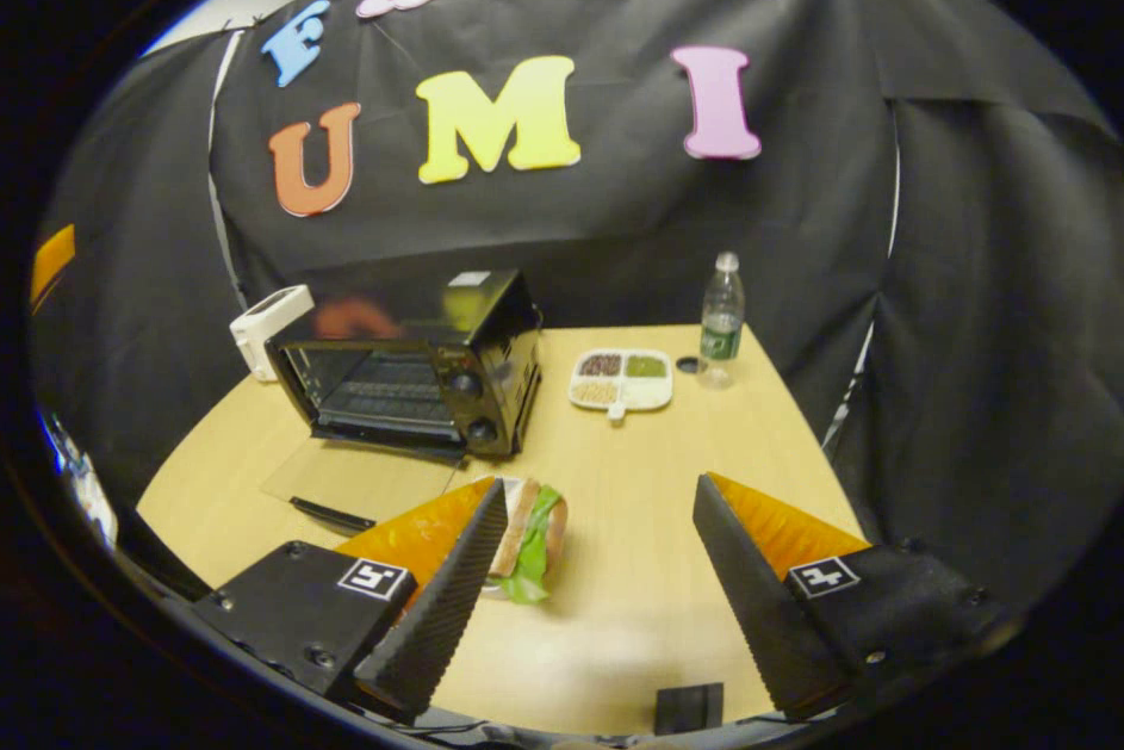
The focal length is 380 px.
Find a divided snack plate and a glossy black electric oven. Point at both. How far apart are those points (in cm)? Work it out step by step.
Divided snack plate: pixel (623, 377), depth ≈ 57.9 cm
Glossy black electric oven: pixel (417, 386), depth ≈ 55.5 cm
Offset across the image ≈ 32.4 cm
Depth offset = 57.9 - 55.5 = 2.4 cm
Straight-line distance = sqrt(offset across the image^2 + depth offset^2) = sqrt(32.4^2 + 2.4^2) = 32.5 cm
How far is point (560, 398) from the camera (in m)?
0.559
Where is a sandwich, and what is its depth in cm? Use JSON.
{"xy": [528, 550], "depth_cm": 22.5}
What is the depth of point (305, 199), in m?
0.674
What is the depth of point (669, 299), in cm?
80.3
